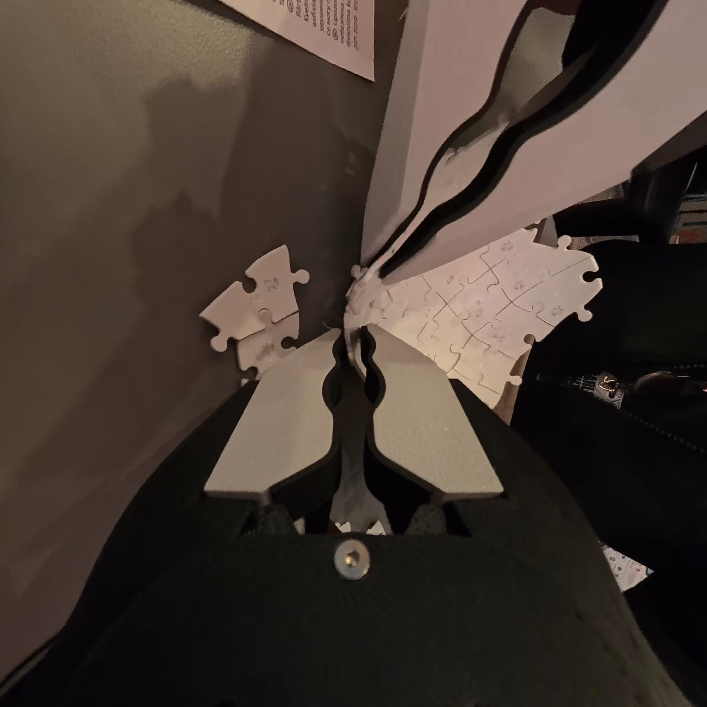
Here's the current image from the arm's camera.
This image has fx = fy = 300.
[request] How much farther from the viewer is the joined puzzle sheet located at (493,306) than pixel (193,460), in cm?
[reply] 9.5 centimetres.
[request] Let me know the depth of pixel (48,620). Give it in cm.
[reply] 9.5 centimetres.
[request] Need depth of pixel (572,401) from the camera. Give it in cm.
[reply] 28.1 centimetres.
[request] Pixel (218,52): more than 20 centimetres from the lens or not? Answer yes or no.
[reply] No.
